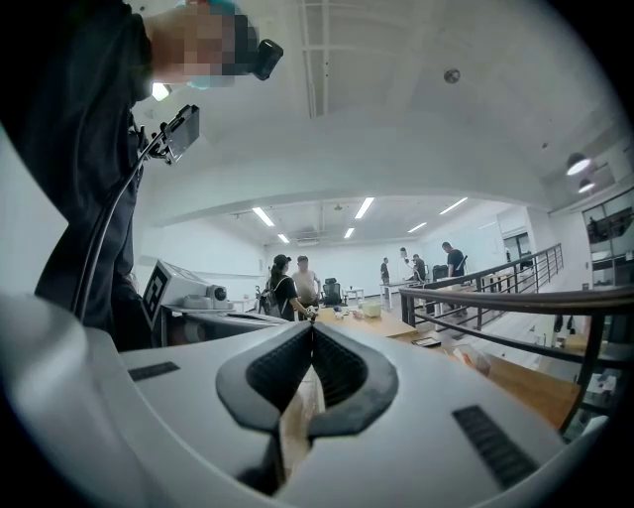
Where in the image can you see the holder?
(473,358)

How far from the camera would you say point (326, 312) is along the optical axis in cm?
200.4

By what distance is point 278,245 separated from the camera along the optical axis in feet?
20.17

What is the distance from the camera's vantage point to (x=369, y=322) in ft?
4.42

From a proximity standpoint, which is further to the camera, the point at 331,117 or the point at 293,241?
the point at 293,241

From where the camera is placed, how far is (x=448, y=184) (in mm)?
1613

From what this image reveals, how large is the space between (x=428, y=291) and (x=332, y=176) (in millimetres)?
1564

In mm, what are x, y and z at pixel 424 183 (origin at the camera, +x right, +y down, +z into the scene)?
(1453, -887, 1617)

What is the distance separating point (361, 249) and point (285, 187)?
494.5 centimetres

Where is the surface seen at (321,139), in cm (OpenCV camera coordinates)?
(9.4, -150.3, 175.7)

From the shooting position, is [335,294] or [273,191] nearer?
[273,191]

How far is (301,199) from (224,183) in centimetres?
108.6

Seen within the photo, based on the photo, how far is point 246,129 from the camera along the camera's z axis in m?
1.86

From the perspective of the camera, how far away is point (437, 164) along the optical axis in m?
1.64

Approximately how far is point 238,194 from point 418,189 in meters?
2.31

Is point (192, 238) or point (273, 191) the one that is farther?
point (192, 238)

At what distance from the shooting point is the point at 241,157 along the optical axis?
1784mm

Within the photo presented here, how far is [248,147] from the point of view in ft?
5.92
